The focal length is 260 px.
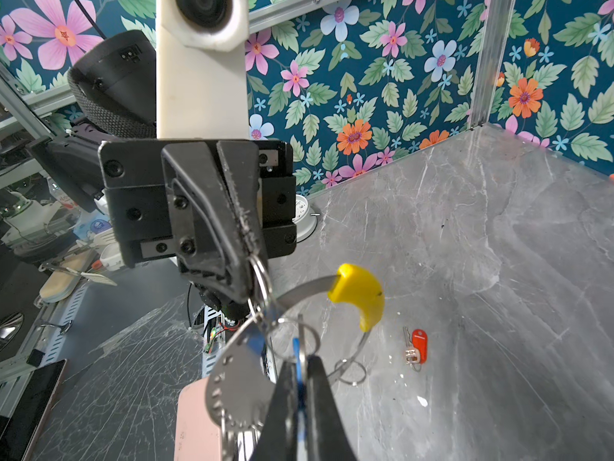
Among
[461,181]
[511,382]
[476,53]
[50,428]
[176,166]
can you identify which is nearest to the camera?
[176,166]

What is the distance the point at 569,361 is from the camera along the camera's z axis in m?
0.347

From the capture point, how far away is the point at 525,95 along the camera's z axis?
2.093 ft

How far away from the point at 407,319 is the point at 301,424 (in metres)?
0.404

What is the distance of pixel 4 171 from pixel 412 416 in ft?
3.052

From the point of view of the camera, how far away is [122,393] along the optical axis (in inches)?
18.00

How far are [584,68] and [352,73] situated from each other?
1.487 ft

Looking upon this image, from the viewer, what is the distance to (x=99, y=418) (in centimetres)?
43.9

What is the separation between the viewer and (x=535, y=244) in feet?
1.517

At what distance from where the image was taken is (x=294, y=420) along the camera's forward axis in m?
0.067

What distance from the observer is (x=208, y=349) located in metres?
0.464

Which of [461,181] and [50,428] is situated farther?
[461,181]

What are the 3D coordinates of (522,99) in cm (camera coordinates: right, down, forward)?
(53.5, -30.7, 65.0)

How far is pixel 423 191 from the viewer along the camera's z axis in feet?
2.025

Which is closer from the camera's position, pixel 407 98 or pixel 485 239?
pixel 485 239

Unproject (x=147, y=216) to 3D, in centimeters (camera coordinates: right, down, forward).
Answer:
(-8.2, -0.7, 13.0)

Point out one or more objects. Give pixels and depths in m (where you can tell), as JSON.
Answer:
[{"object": "blue plastic tag", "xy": [295, 349]}, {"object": "red plastic tag", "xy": [417, 346], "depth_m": 0.398}, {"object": "grey marble-patterned table", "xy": [512, 259], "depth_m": 0.454}]

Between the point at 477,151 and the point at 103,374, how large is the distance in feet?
3.124
